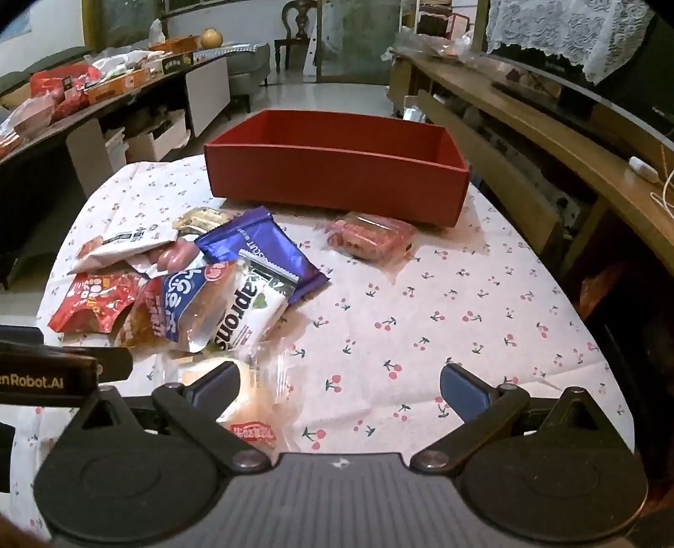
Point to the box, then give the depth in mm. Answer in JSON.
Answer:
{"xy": [338, 177], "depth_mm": 303}

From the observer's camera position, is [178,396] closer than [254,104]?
Yes

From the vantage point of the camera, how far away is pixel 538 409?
0.074m

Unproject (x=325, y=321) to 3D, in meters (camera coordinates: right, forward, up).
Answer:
(-0.011, 0.253, -0.023)

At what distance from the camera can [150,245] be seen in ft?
0.880

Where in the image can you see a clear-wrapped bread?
(252, 401)

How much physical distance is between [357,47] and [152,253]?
277.0 cm

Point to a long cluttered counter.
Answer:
[105,88]

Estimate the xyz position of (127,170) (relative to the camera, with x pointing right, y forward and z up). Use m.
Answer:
(-0.349, 0.400, 0.201)

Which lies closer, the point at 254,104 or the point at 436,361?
the point at 436,361

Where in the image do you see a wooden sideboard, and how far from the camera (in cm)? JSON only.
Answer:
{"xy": [548, 126], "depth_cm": 35.3}

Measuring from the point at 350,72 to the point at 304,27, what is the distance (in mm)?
1210

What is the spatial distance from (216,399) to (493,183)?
48.8 cm

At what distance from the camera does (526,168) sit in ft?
1.320

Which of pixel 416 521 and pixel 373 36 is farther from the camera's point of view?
pixel 373 36

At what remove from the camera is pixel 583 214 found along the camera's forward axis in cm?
30.5

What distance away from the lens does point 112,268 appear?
0.274 m

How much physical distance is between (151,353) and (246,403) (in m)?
0.114

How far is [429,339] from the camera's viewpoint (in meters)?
0.245

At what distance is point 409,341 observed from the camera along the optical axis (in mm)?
243

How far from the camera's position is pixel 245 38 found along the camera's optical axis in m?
2.643
